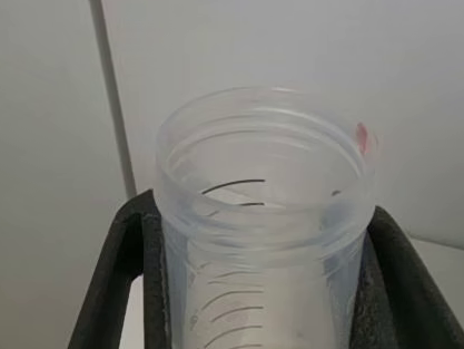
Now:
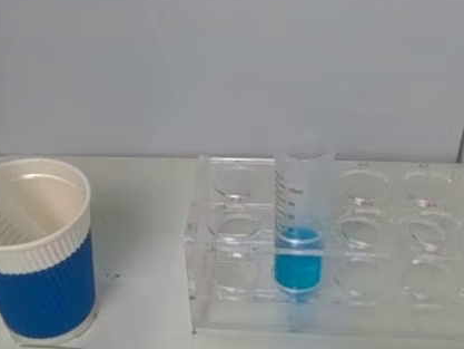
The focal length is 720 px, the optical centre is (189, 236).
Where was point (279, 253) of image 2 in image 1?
out of view
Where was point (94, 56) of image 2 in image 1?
[419, 56]
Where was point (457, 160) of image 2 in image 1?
out of view
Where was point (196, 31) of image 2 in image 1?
out of view
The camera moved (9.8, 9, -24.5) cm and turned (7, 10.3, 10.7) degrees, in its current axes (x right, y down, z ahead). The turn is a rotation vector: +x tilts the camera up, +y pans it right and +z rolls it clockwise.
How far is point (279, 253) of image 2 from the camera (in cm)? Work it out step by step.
Same point in image 1: out of view, so can't triangulate
Estimated depth ≈ 42.2 cm
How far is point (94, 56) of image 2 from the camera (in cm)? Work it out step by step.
Same point in image 1: (419, 56)
Lens distortion: small
With the camera's turn undone = (419, 56) rotated by (-7, -10.3, -10.7) degrees = (253, 126)
Disparity in x = 253 − 94 = 159 px
Pixels from centre = 253 − 189 = 64 px
Depth = (focal length × move right − pixels from centre × move ahead) / disparity = (720 × 9.8 − 64 × (-24.5)) / 159 = (7056 − (-1568)) / 159 = 8624 / 159 = 54.2 cm
